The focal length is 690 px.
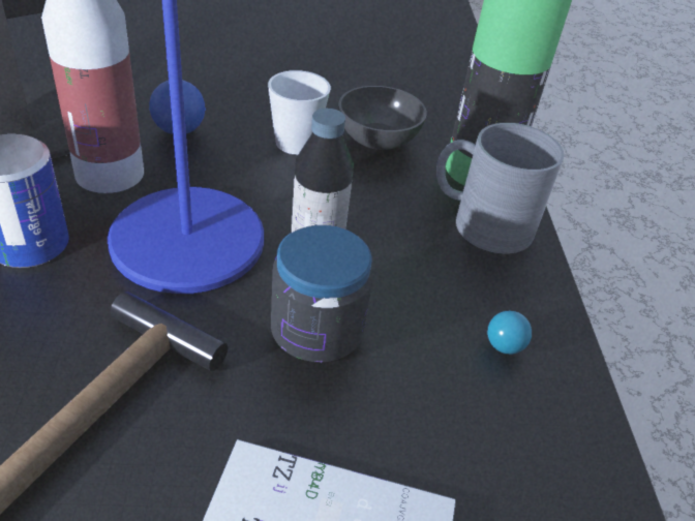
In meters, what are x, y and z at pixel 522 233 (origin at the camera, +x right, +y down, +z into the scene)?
(0.188, -0.029, 0.741)

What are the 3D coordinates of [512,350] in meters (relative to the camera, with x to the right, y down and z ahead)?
(0.150, 0.083, 0.632)

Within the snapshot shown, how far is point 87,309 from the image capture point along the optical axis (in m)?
0.640

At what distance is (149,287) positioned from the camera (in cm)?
66.2

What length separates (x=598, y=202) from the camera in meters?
2.002

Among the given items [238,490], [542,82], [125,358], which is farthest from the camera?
[542,82]

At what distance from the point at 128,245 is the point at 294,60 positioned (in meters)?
0.473

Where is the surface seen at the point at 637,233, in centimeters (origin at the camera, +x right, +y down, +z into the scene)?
(79.9, -7.6, 191.2)

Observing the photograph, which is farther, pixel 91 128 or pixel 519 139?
pixel 519 139

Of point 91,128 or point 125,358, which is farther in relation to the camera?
point 91,128

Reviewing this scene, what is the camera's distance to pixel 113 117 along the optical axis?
27.95 inches

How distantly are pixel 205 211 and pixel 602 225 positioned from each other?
4.794 feet

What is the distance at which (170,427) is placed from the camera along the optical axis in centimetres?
55.7

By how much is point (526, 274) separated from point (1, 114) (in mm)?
616

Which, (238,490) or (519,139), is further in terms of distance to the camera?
(519,139)

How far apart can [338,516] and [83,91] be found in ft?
1.544

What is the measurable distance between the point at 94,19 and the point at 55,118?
0.244 meters

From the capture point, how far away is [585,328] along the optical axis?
686mm

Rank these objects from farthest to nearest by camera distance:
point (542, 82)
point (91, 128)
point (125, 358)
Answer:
1. point (542, 82)
2. point (91, 128)
3. point (125, 358)

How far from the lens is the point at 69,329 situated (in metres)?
0.621

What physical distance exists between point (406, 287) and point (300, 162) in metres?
0.169

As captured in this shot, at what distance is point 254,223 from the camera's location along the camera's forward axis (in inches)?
28.79

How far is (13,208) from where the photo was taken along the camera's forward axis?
2.028ft
